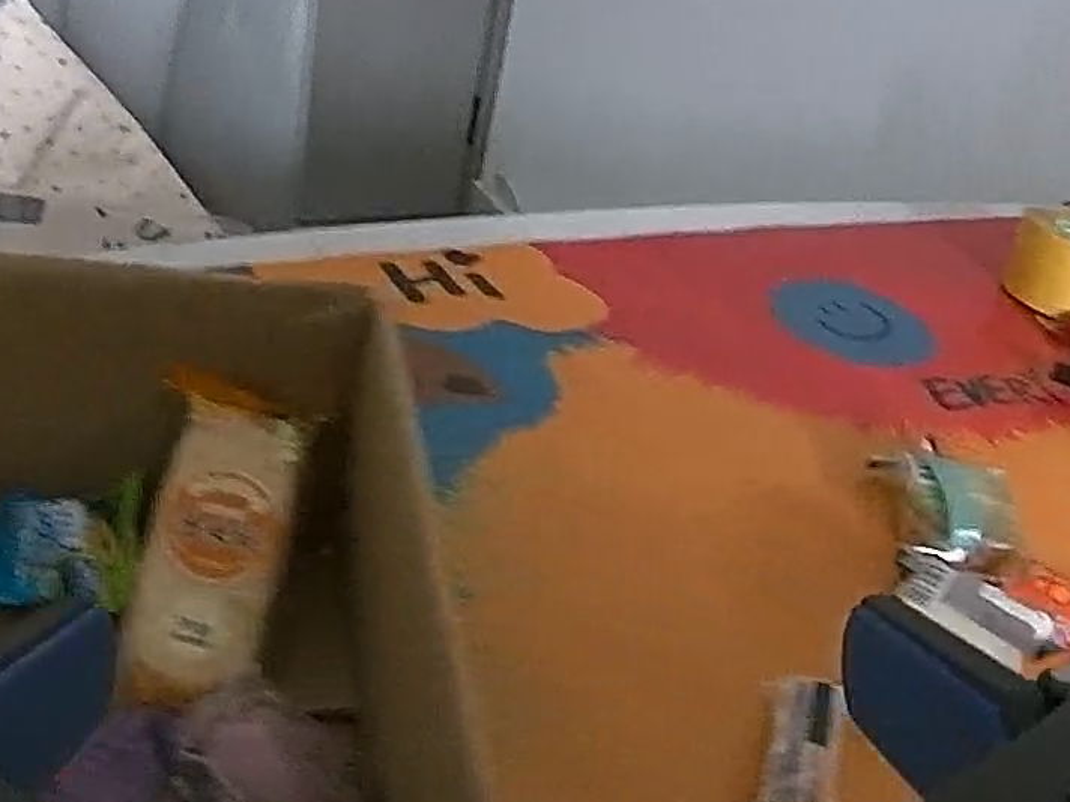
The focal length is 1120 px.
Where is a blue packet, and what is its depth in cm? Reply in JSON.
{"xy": [29, 545], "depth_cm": 29.2}
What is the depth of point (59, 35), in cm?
99.5
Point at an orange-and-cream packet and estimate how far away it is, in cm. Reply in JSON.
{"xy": [217, 538], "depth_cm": 28.5}
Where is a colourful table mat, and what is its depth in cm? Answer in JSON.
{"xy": [645, 538], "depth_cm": 39.9}
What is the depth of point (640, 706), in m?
0.33
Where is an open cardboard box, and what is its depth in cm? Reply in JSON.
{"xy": [412, 538], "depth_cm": 23.8}
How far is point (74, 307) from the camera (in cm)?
29.6
